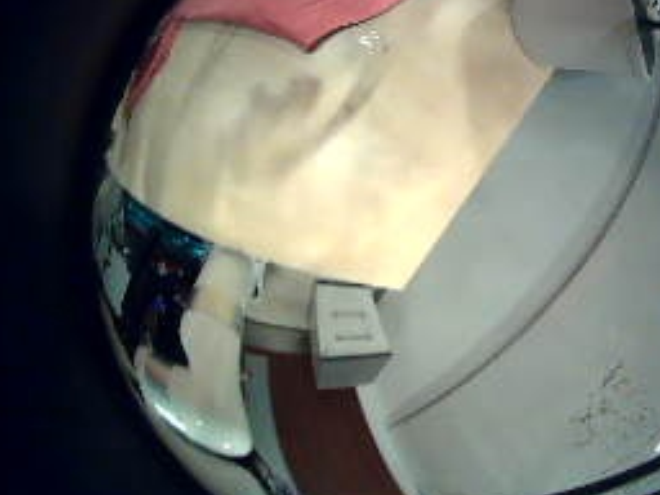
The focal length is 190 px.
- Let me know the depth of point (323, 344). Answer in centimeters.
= 102.0
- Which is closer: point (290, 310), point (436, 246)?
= point (436, 246)
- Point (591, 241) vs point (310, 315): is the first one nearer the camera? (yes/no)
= yes
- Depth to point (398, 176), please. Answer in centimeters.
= 26.7
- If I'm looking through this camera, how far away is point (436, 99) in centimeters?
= 19.3
